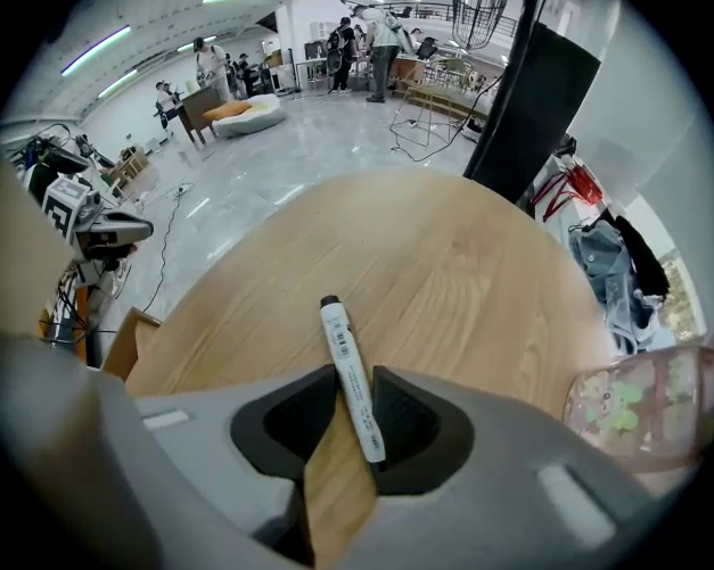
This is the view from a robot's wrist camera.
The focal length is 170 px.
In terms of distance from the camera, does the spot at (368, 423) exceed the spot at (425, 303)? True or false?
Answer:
false
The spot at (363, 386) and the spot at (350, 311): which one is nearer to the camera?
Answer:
Of the two, the spot at (363, 386) and the spot at (350, 311), the one nearest the camera is the spot at (363, 386).
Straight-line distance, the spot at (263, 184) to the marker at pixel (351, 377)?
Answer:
Between the spot at (263, 184) and the marker at pixel (351, 377), the distance is 47.5 inches.
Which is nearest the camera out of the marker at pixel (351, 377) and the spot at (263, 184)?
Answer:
Of the two, the marker at pixel (351, 377) and the spot at (263, 184), the one nearest the camera is the marker at pixel (351, 377).
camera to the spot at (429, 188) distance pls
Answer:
From where the picture was taken, the spot at (429, 188) is about 7.1 inches away.
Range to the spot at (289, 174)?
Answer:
The camera sees the spot at (289, 174) at a depth of 37.0 inches.
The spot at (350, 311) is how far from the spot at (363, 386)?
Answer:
The real-world distance between the spot at (363, 386) and the spot at (350, 311) is approximately 2.0 inches.
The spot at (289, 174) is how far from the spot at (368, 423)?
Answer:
The vector from the spot at (368, 423) to the spot at (289, 174) has a length of 48.8 inches.
